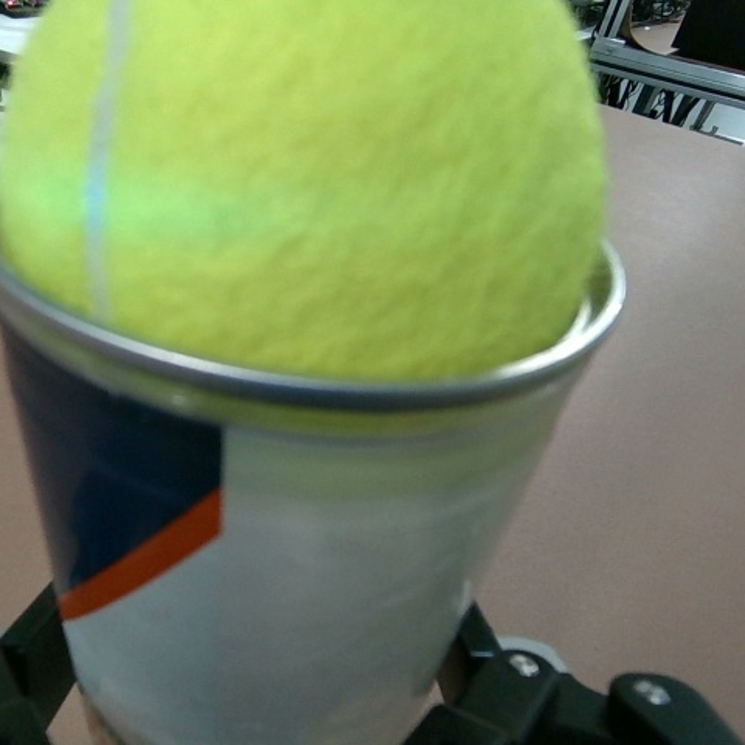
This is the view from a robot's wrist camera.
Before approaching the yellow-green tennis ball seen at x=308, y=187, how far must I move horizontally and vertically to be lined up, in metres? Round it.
0.01 to the right, 0.09 up
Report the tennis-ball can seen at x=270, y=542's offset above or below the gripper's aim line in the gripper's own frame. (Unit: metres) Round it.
0.05 up
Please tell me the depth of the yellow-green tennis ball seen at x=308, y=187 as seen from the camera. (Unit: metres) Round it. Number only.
0.06
